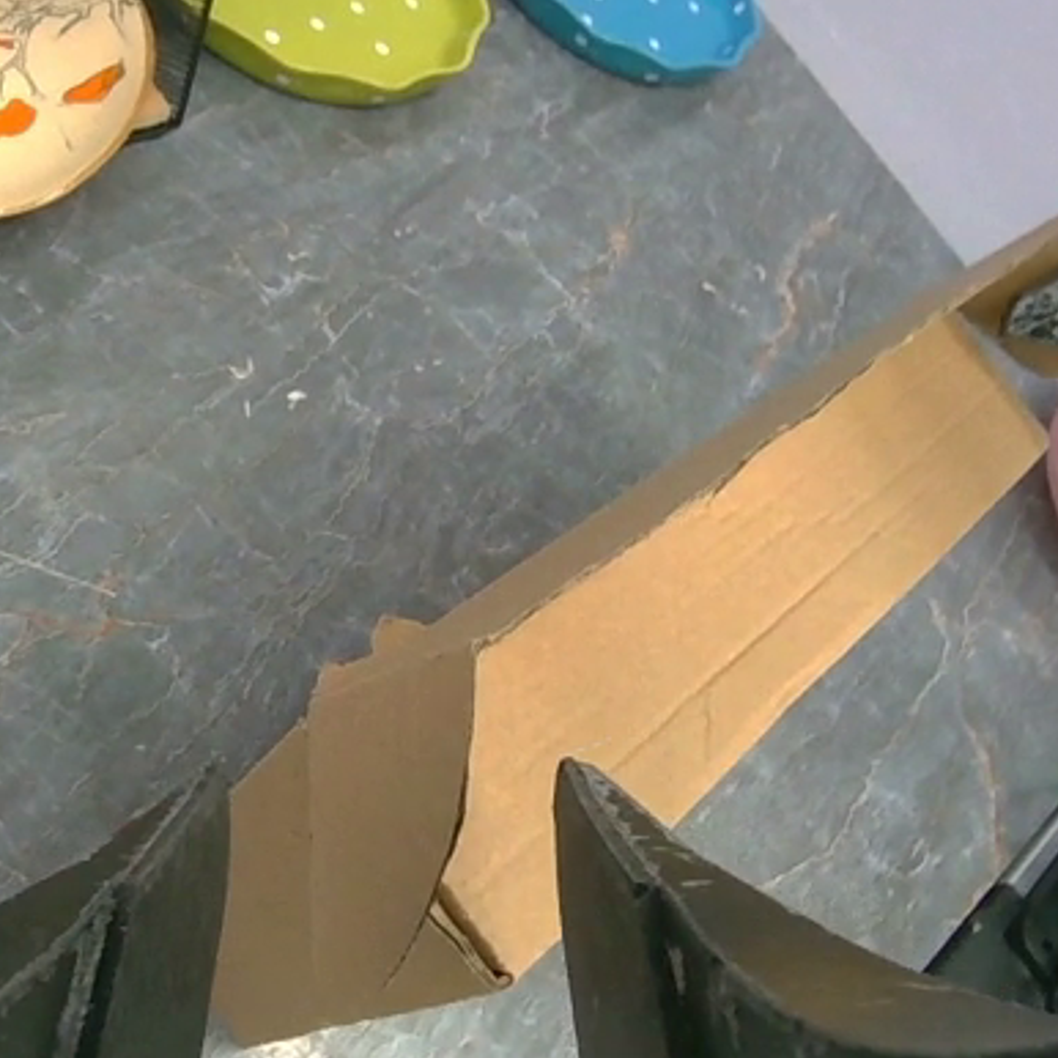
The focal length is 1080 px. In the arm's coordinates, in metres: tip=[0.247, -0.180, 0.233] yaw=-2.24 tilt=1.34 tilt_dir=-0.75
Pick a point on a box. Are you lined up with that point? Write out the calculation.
Box: at (645, 648)
Spot straight below the gripper: (149, 994)
Error right in the image ≈ 0.069 m
Error up in the image ≈ 0.047 m
Image right, in the arm's axes = (cos(yaw), sin(yaw)) = (cos(-2.24), sin(-2.24)) = (-0.620, -0.784)
Image up, in the arm's axes = (-sin(yaw), cos(yaw)) = (0.784, -0.620)
Move = error right × image right + error up × image up = 0.069 × (-0.620, -0.784) + 0.047 × (0.784, -0.620) = (-0.006, -0.083) m
Target = tip + move = (0.247, -0.180) + (-0.006, -0.083) = (0.241, -0.263) m
Distance to move = √((-0.006)² + (-0.083)²) = 0.083 m
Lined up (within 0.02 m)? 0.083 ≥ 0.02, so no
